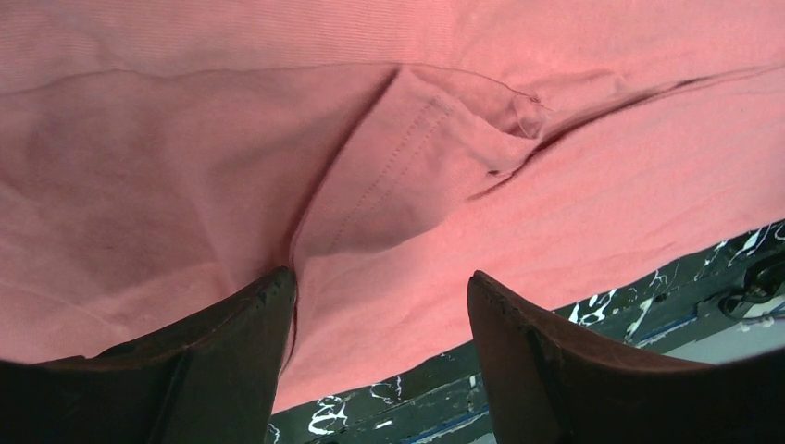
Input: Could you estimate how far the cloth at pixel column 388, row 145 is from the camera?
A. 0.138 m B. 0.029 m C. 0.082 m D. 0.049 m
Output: A
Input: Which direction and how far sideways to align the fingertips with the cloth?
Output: 0.003 m to the right
